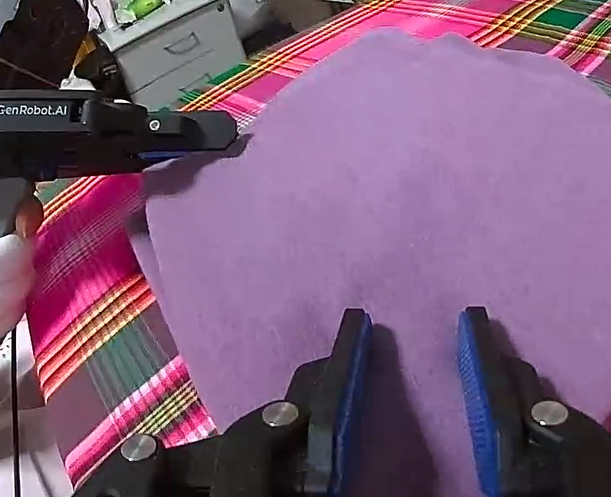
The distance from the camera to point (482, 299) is 12.7 cm.
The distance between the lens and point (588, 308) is 11.4 cm.
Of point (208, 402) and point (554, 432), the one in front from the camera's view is point (554, 432).
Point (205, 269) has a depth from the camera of 17.2 cm.
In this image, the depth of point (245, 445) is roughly 7.7 cm.
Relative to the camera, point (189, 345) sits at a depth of 15.4 cm.
